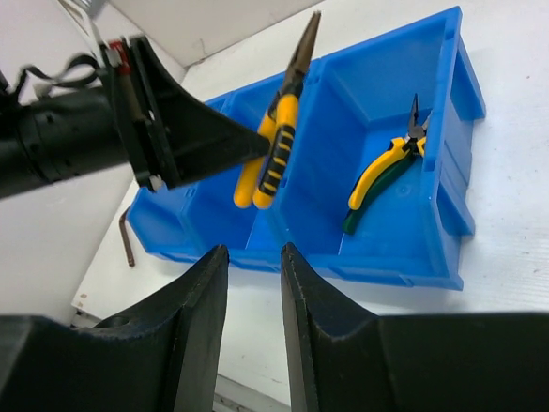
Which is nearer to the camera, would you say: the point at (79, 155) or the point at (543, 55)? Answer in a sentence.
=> The point at (79, 155) is closer to the camera.
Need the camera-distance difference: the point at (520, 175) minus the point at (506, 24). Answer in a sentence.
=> That's about -8.9 cm.
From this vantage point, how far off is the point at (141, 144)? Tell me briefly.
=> Maybe 23.5 cm.
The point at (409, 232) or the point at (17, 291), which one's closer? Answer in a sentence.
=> The point at (409, 232) is nearer the lens.
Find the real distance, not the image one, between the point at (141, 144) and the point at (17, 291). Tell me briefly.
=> ~70.0 cm
